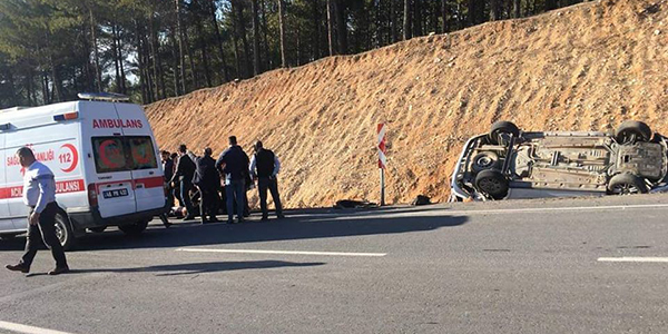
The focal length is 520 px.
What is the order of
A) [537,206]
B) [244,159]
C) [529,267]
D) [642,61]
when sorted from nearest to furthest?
[529,267]
[537,206]
[244,159]
[642,61]

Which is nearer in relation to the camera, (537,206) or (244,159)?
(537,206)

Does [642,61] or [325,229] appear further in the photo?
[642,61]

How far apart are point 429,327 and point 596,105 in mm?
11491

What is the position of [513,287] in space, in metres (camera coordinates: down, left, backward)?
(1.14, -1.70, -4.88)

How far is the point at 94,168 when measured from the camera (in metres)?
8.66

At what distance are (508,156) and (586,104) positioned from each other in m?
4.99

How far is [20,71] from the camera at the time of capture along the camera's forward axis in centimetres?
5116

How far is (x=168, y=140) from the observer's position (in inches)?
1073

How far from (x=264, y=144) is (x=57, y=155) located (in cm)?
1172

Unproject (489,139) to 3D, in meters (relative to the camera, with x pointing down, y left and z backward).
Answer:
(-0.58, -3.32, -11.06)

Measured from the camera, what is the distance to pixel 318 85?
2181 centimetres

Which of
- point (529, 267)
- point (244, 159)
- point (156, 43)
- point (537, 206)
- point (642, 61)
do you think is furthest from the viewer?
point (156, 43)

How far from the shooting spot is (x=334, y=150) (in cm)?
1716

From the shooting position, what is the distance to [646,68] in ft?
45.6

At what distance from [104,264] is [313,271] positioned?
3450 millimetres

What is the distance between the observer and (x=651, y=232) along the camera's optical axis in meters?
6.36

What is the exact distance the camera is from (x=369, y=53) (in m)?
21.2

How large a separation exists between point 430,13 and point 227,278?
36.4 meters

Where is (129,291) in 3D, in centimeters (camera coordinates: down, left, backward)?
(145, 238, -603)

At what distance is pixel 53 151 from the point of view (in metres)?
8.84

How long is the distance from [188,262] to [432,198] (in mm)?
7392

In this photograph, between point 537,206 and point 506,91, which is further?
point 506,91
